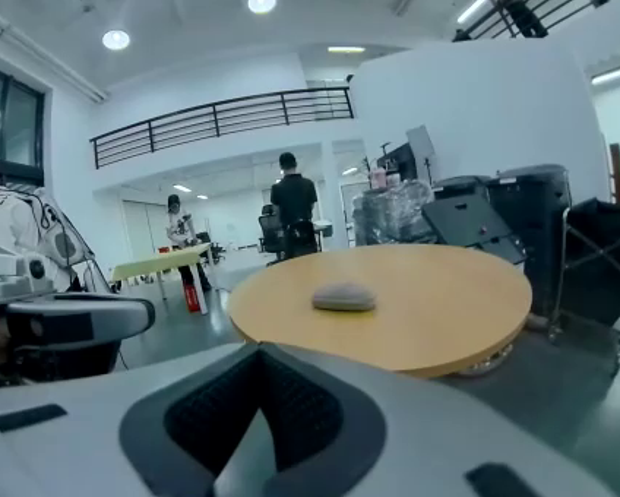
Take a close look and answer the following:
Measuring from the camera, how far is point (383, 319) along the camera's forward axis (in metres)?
0.487

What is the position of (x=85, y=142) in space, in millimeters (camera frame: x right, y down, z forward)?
(-4897, -2422, 3034)

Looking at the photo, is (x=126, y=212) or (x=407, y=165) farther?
(x=126, y=212)

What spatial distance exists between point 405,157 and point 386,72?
4.935 ft

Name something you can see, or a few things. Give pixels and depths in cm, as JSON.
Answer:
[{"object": "case", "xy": [344, 300], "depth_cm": 54.7}]

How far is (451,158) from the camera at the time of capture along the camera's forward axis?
2.317 meters

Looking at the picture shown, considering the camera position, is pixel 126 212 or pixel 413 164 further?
pixel 126 212

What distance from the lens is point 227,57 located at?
3795mm

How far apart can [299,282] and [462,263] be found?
1.927 ft

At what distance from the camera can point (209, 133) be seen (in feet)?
12.943

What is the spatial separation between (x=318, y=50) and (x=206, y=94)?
290.5 cm

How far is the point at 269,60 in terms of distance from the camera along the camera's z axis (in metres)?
4.047

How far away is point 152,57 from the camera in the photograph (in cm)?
307.6

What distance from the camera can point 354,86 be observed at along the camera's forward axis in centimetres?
404.3

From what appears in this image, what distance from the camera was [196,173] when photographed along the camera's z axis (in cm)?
444.8

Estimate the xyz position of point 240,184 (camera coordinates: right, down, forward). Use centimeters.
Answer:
(-188.5, -178.1, 576.0)

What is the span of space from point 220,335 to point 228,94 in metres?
4.742

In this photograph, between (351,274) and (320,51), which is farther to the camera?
(320,51)
